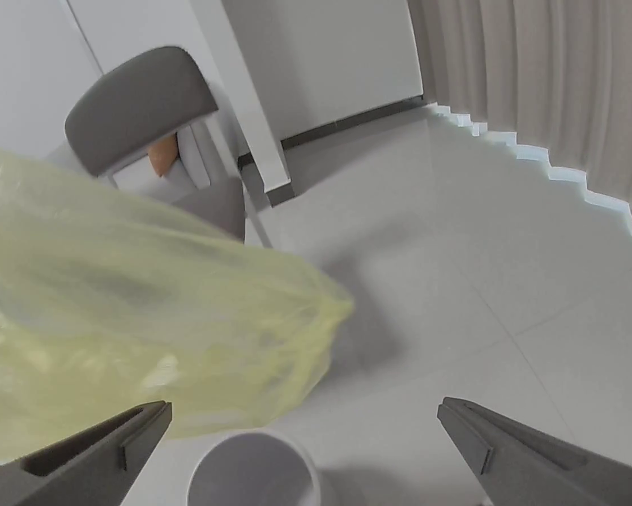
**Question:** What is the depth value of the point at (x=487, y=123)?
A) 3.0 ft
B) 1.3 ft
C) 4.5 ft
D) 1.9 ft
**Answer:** C

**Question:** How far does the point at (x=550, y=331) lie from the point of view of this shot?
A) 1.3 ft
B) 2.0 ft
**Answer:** B

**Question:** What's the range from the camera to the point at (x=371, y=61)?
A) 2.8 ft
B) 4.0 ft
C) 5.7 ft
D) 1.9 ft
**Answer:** C

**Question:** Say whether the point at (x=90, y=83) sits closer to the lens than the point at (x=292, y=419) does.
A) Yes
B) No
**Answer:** B

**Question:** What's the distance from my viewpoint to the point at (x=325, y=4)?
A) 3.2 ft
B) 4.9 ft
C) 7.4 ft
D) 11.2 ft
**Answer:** B

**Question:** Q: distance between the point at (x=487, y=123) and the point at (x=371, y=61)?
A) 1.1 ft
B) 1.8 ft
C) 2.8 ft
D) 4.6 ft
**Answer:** C

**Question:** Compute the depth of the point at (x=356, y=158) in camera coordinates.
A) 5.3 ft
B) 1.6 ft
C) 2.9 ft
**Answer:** A

